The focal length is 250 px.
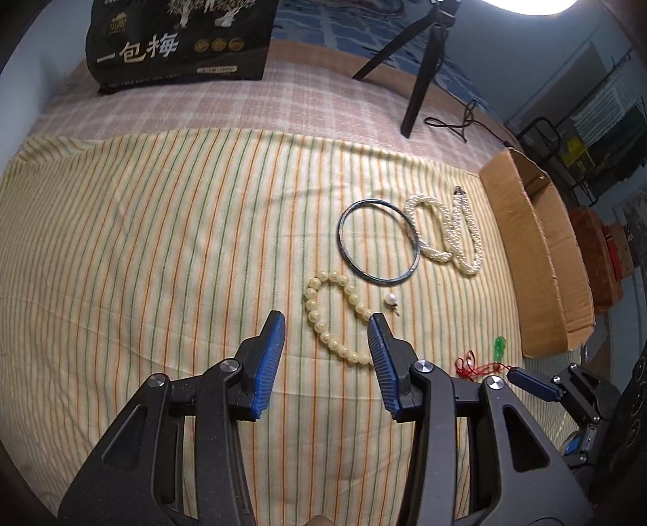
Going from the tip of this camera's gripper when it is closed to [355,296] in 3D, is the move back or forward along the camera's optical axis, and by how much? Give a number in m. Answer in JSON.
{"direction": "forward", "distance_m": 0.034}

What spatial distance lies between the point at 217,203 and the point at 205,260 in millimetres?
43

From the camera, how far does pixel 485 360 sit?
181mm

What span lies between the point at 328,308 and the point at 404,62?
23.84 inches

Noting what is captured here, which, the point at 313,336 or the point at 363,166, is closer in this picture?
the point at 313,336

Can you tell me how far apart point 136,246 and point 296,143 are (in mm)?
155

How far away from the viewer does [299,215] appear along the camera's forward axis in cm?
17.9

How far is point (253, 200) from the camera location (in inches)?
6.79

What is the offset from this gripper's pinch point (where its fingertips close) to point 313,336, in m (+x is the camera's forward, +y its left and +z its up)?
(0.020, 0.007, -0.016)

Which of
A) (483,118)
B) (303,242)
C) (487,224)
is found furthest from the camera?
(483,118)

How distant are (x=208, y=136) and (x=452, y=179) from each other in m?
0.264

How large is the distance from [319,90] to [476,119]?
14.14 inches

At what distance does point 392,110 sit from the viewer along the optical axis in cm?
28.5

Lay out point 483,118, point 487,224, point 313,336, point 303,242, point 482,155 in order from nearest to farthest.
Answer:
1. point 313,336
2. point 303,242
3. point 487,224
4. point 482,155
5. point 483,118

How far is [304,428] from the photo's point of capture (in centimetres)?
12.6

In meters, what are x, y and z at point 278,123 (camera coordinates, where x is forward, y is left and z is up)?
(0.210, 0.044, 0.125)

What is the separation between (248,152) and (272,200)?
0.052 metres

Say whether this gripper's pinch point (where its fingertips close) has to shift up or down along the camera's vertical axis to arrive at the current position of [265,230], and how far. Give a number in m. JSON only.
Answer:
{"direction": "up", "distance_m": 0.052}

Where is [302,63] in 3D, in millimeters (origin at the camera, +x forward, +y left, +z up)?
(276, 32, 272)

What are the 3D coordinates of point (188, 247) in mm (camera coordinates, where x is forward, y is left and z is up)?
(146, 89, 5)

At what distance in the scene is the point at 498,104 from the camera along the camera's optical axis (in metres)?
1.329

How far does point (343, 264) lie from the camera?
0.176 metres

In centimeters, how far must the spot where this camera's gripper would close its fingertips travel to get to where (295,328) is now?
2.8

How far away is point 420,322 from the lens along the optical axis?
0.574 ft

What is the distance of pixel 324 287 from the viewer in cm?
16.6

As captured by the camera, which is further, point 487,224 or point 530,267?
point 487,224
